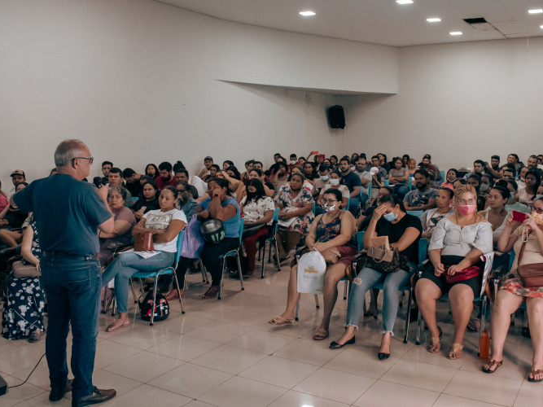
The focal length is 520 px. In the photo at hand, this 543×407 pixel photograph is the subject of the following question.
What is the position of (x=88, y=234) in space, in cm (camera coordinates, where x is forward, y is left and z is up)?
(306, 106, -18)

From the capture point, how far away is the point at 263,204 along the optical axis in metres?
6.53

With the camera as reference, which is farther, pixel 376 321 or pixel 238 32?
pixel 238 32

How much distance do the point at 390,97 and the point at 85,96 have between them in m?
9.62

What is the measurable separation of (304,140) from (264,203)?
870cm

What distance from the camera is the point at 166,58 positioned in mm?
10621

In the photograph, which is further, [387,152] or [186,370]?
[387,152]

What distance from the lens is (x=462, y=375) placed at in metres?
3.55

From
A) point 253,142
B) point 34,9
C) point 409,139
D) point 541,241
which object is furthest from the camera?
point 409,139

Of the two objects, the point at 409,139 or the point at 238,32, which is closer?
the point at 238,32

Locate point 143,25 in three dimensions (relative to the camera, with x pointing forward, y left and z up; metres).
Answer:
(10.13, 2.45, 3.41)

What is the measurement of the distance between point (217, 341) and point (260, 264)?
282cm

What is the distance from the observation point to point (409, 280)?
430 centimetres

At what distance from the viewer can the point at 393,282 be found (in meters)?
4.18

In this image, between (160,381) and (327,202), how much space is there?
6.97ft

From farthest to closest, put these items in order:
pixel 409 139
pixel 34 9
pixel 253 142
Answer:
pixel 409 139, pixel 253 142, pixel 34 9

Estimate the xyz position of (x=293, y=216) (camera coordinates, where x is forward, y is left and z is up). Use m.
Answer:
(6.49, -0.27, -0.17)

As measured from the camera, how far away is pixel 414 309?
4714 millimetres

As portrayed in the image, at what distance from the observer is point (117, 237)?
5.32 meters

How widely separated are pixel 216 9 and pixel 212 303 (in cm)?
741

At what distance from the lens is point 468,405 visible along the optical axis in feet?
10.2

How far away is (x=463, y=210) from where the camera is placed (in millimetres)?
4211

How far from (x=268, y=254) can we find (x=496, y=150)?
9356mm
